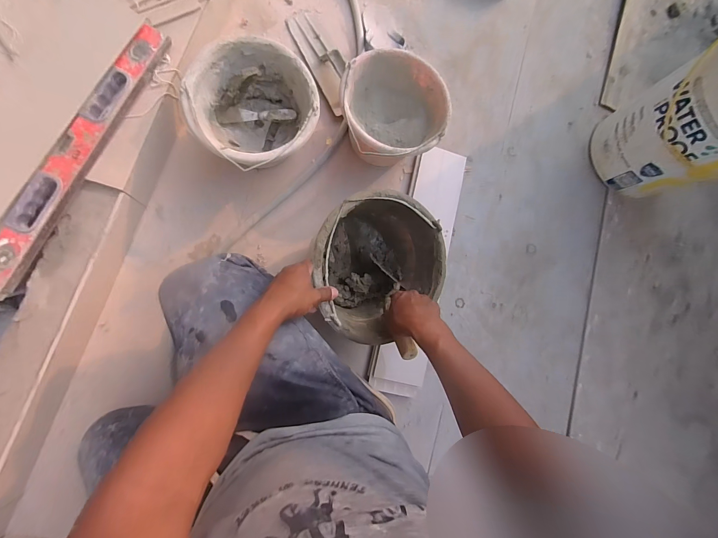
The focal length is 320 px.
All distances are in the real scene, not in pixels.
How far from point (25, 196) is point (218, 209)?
319 millimetres

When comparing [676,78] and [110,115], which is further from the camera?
[676,78]

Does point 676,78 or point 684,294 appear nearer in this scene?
point 676,78

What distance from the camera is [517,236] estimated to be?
2.787 ft

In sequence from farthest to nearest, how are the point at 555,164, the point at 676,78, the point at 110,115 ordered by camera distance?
the point at 555,164 > the point at 676,78 > the point at 110,115

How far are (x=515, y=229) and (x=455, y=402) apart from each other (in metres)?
0.57

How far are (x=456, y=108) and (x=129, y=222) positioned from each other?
0.84 m

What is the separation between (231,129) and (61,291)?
1.496 feet

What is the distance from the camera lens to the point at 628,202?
892 mm

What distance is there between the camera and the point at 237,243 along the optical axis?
28.91 inches

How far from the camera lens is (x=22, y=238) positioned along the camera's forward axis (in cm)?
57.8

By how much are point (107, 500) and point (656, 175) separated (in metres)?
1.14

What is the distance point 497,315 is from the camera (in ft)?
2.71

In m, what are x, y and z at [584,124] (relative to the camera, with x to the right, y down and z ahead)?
(0.637, -0.409, 0.913)

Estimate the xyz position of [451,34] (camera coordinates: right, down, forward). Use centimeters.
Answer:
(25.5, -64.5, 89.2)

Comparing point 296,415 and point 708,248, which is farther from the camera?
point 708,248

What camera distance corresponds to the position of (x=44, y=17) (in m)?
0.63

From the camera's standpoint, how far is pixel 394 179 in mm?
831

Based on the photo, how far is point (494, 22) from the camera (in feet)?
3.03

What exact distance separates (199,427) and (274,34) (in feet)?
2.91

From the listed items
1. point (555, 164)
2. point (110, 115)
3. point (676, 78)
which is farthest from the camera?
point (555, 164)

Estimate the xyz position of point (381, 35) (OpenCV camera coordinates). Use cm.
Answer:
(5.7, -60.3, 83.5)

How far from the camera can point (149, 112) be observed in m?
0.64
